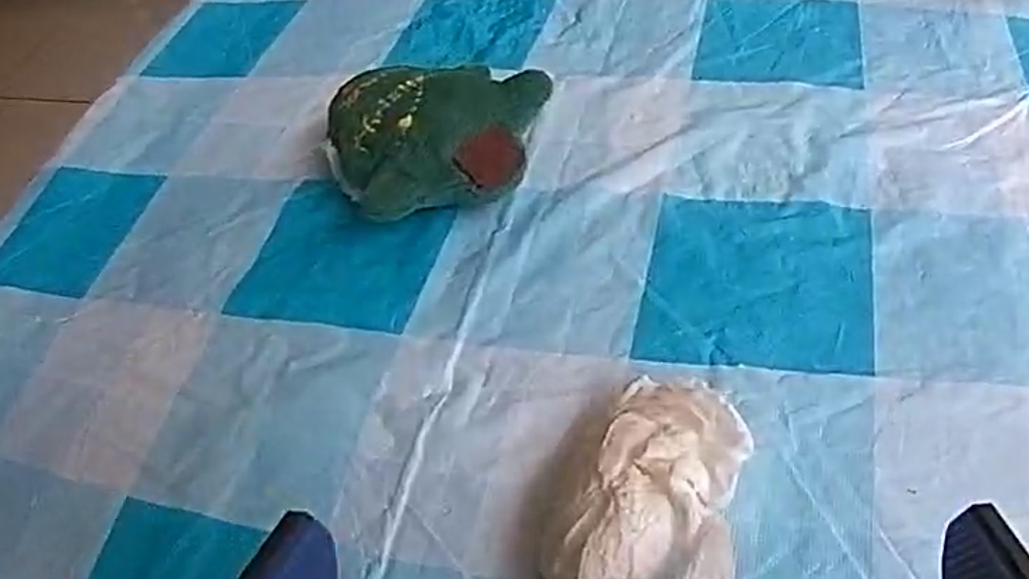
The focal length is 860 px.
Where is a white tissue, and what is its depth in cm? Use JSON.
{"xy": [635, 540], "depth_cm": 14.1}
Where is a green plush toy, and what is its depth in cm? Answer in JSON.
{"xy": [410, 136], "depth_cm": 21.4}
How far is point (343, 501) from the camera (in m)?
0.17
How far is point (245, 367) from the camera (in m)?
0.20
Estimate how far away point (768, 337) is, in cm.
19.3
